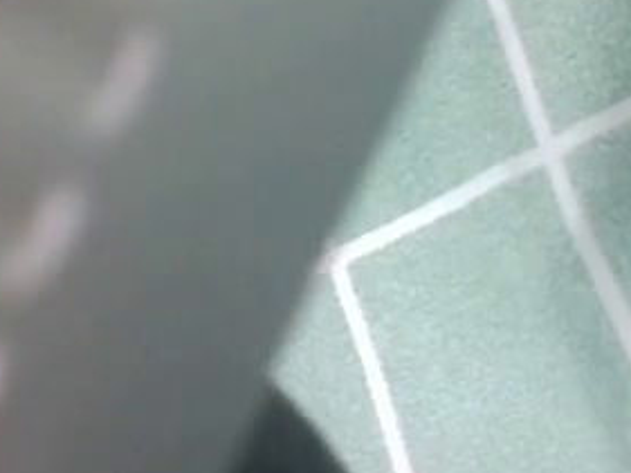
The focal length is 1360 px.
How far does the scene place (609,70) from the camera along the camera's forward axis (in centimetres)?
18.6

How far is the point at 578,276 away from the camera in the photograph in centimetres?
19.0

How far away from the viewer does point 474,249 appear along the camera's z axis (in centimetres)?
20.0

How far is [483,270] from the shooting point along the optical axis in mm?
199

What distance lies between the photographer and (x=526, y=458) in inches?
7.69

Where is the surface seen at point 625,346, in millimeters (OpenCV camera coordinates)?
(43, 15, 185)

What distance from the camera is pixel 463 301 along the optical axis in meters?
0.201

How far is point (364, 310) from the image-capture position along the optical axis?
21.3cm

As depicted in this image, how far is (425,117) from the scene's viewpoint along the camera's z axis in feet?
0.671

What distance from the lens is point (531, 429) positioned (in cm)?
19.5
